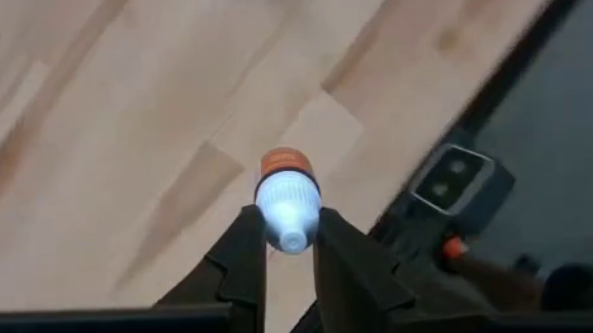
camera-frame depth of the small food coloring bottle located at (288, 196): 10.4 cm
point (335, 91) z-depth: 27.1 cm
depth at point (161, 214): 25.7 cm
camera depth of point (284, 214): 10.1 cm
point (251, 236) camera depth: 8.6 cm
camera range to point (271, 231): 10.2 cm
